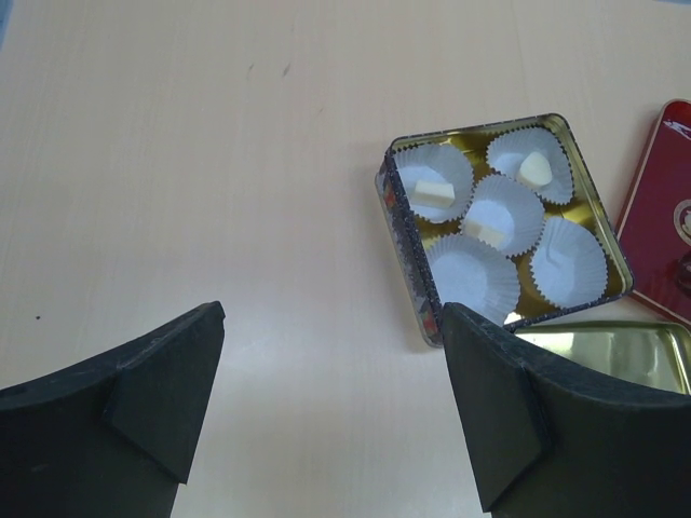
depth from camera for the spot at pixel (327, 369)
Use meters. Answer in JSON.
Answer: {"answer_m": 0.336}
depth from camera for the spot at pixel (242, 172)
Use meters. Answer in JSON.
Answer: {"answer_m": 0.371}
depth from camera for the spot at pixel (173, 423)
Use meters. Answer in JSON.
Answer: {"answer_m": 0.109}
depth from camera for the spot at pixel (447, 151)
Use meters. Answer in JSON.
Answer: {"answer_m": 0.371}
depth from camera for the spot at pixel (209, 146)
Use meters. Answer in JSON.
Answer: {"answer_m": 0.373}
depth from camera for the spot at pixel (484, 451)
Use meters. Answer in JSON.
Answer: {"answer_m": 0.109}
